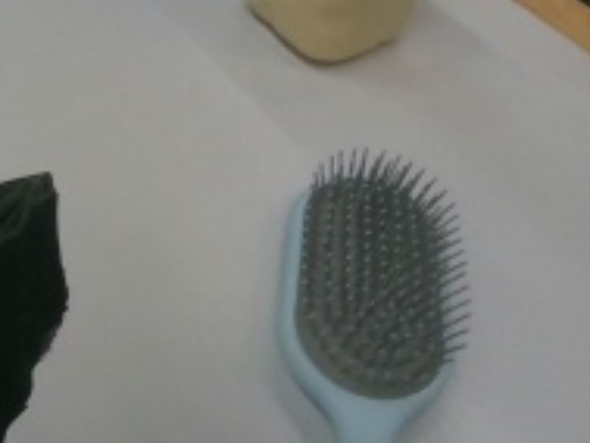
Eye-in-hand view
What's the length of the vector from the surface at (313,70) to the surface at (295,251)? Use centimeters.
14.5 cm
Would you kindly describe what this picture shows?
A light blue brush with dark grey bristles lies on a pale surface, with part of a dark item at the left edge and part of a beige object at the top.
Tell me whether the pale blue hairbrush at (369,313) is closer to the camera than the surface at (285,201). Write 1 for yes and 0 for no.
1
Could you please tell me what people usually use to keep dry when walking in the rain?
An umbrella or raincoat
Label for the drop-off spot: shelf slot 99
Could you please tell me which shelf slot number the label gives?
The label gives shelf slot number 99.
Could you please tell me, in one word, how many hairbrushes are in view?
One
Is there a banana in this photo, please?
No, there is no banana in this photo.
